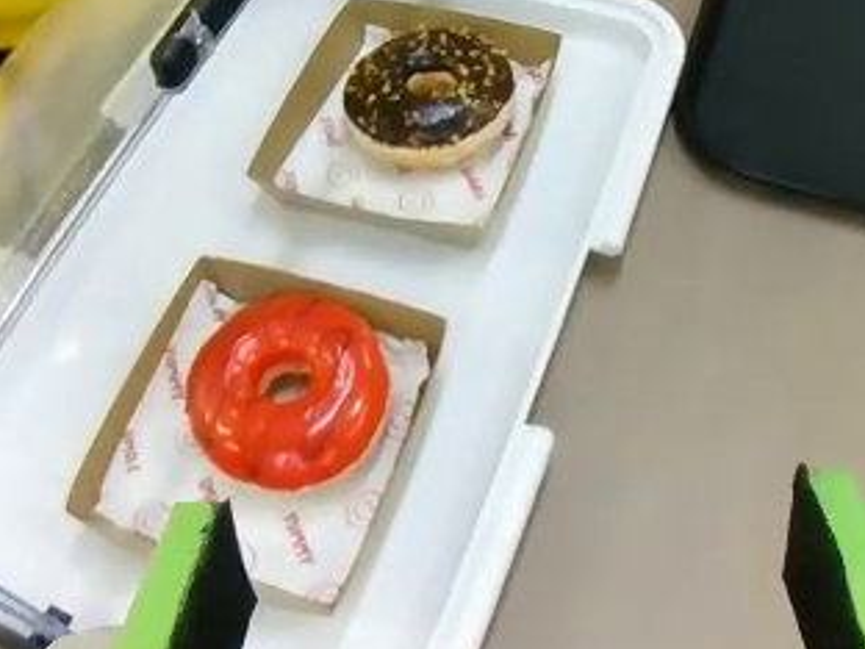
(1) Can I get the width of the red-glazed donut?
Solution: About 89 mm
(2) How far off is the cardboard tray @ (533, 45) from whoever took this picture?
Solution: About 558 mm
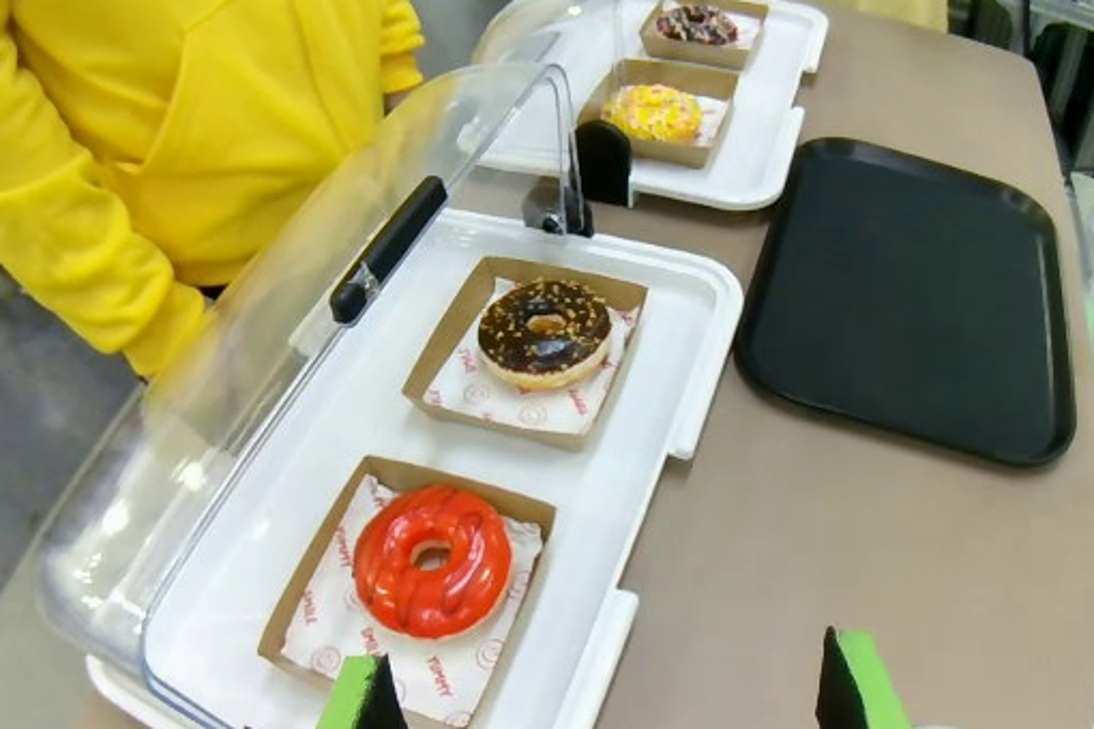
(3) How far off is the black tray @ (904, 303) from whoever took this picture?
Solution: About 566 mm
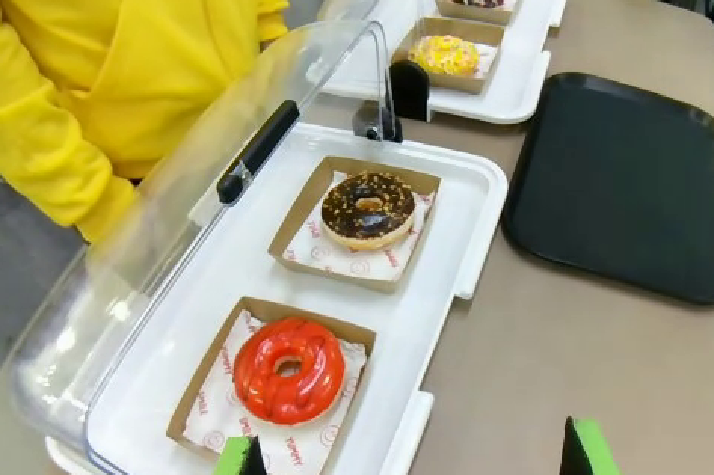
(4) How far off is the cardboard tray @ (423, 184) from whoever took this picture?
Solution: About 558 mm
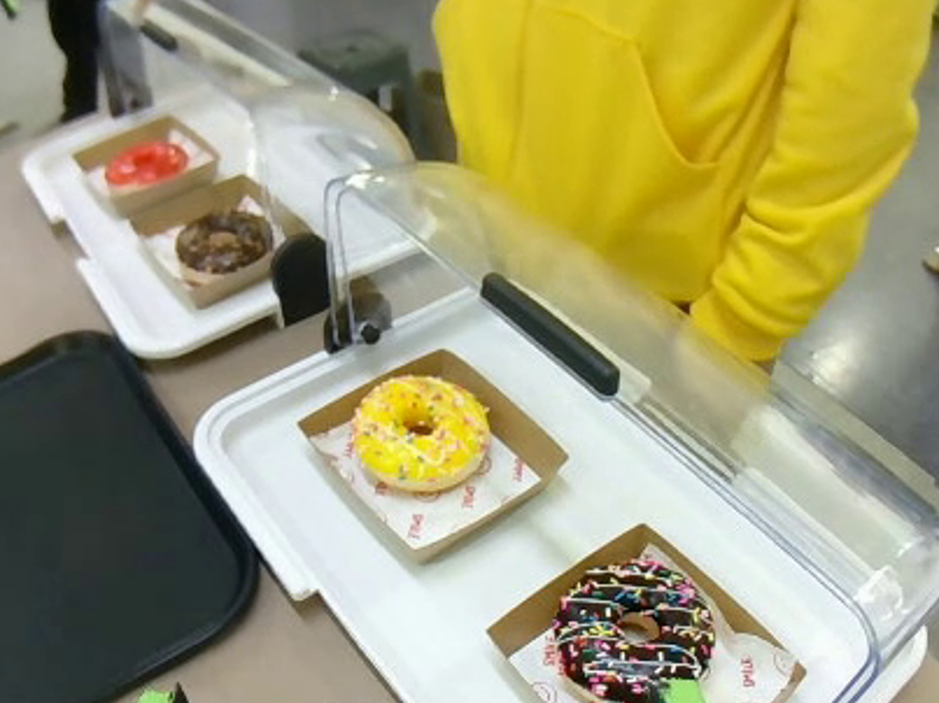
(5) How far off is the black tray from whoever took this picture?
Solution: About 569 mm
